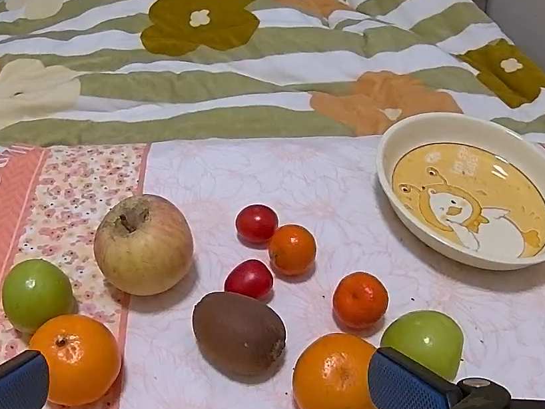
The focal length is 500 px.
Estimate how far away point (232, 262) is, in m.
0.39
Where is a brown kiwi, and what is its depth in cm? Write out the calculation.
Position in the image: (241, 333)
Edges: (191, 319), (283, 350)
Span in the image = √((283 - 191)² + (350 - 319)²) = 97 px
Physical span ≈ 6.3 cm
Depth = focal length · physical span / span in the image = 500 · 6.3 / 97 = 32.5 cm
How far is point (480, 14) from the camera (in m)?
1.00
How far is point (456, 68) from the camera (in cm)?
85.6
